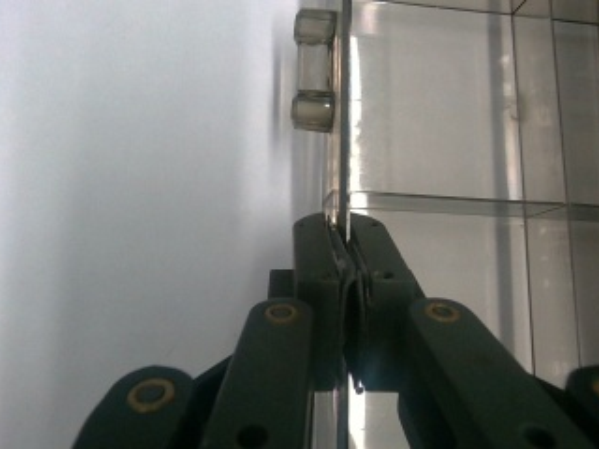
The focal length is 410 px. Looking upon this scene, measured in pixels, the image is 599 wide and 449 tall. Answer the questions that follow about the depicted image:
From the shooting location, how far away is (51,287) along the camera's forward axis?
12.2 centimetres

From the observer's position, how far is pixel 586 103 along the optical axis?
5.35 inches

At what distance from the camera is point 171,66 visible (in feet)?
0.432

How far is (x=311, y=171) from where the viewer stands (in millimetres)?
131

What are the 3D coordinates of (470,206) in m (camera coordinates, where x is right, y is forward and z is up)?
(0.052, 0.123, 0.005)

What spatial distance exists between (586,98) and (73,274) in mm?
176

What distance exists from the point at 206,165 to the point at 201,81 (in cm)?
2.8

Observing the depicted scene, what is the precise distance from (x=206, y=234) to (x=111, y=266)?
0.030 m

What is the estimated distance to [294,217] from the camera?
130mm

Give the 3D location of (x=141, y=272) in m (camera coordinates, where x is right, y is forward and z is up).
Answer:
(-0.048, 0.125, -0.015)

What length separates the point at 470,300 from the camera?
117 mm

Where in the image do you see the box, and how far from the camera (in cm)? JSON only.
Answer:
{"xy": [502, 113], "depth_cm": 13.1}

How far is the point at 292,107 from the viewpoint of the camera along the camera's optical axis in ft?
0.328

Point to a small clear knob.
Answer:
(313, 72)

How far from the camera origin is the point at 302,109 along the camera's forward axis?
0.100 meters

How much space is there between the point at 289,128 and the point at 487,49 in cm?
7.1
